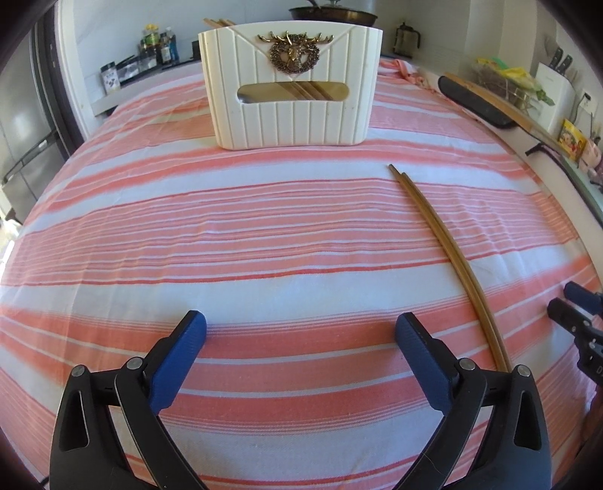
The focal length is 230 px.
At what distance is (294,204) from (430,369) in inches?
5.06

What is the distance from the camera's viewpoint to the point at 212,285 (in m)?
0.122

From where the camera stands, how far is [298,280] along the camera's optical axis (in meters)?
0.124

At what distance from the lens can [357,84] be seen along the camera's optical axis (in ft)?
0.521

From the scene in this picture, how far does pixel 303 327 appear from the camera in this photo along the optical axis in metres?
0.109

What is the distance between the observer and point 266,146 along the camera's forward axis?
0.205m

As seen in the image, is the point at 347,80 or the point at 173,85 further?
the point at 173,85

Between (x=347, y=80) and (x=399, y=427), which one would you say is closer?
(x=399, y=427)

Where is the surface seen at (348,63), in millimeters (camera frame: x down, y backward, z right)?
(-152, -143, 40)

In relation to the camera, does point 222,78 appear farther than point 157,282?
Yes

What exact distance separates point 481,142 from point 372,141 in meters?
0.210

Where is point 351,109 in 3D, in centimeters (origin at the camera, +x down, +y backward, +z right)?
(-12.6, -17.9, 4.7)

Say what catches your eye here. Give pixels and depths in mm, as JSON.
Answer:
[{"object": "white ribbed utensil holder", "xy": [290, 87], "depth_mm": 161}]

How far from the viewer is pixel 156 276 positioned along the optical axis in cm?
12.4

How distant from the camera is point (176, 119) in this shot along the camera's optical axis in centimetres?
26.9

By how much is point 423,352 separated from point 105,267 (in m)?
0.198

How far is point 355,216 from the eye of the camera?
0.152 meters

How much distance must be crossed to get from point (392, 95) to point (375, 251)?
1.216 feet
